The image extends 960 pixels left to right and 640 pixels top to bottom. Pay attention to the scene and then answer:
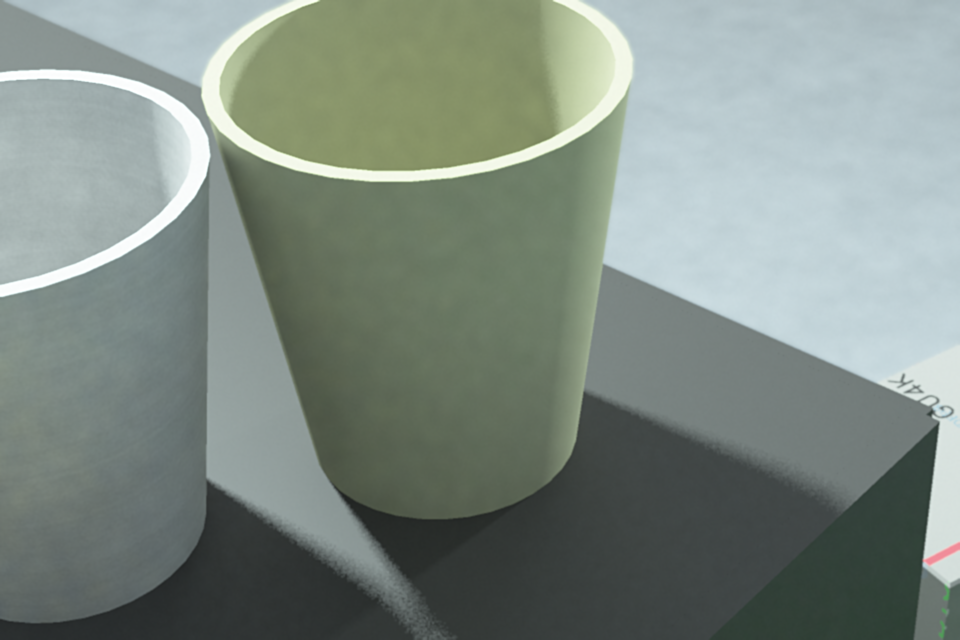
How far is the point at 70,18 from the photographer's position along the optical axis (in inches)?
105.34

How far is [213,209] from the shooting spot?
467mm

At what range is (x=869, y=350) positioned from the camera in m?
1.947

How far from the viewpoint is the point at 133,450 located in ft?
1.084

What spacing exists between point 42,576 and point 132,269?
6.9 cm

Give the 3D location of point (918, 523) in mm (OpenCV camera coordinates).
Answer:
(93, 43, 397)

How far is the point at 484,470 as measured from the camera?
1.184 ft

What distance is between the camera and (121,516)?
13.32 inches

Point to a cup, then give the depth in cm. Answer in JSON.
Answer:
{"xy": [436, 264], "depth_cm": 32.2}

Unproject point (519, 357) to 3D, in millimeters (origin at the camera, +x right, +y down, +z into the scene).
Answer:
(7, 7, 344)

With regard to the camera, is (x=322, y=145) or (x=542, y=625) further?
(x=322, y=145)

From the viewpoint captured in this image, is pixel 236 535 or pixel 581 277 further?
pixel 236 535

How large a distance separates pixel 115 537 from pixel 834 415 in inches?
5.88

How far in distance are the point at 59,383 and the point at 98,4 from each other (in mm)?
2490

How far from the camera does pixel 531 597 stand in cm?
34.9

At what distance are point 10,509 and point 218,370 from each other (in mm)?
90

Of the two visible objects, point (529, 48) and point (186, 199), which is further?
point (529, 48)

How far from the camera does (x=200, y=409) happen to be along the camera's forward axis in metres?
0.349
